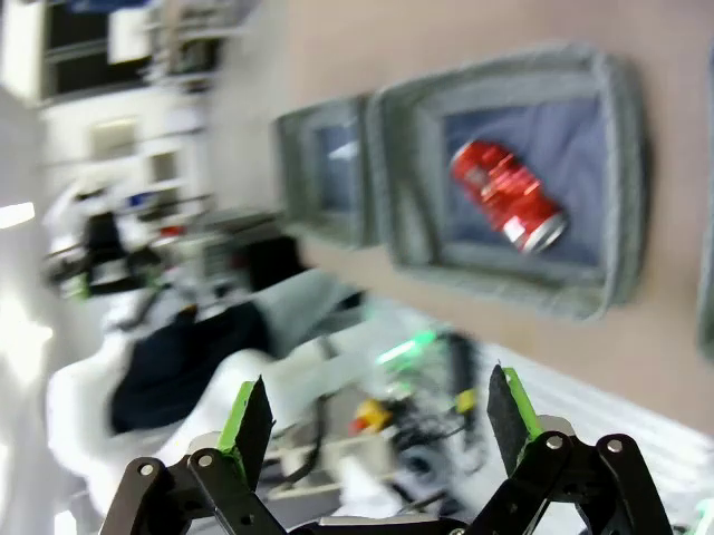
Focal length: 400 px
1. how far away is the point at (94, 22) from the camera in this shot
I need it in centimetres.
425.9 centimetres
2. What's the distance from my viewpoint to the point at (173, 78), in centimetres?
434.9 centimetres
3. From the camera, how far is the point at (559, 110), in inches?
13.2 inches
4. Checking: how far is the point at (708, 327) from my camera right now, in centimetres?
20.3 centimetres
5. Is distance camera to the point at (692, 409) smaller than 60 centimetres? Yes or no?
Yes
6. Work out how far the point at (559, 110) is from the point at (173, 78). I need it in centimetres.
525.2 centimetres
